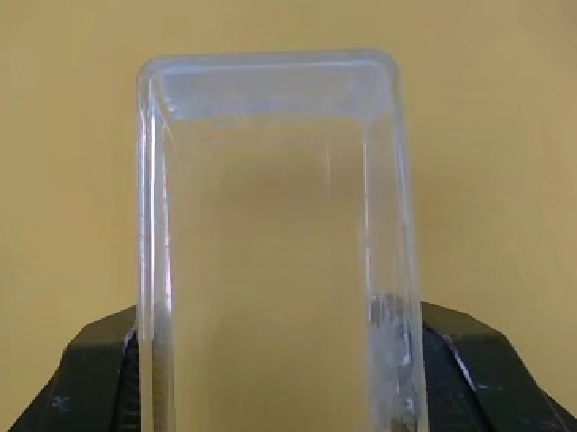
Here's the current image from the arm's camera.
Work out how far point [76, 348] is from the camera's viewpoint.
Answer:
7.2 cm
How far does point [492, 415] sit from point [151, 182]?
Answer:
5.8 cm
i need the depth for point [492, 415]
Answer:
6.6 cm
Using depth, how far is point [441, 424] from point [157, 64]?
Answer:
6.3 cm
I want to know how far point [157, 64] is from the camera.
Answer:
9.2 cm
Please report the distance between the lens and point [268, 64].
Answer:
9.1 cm
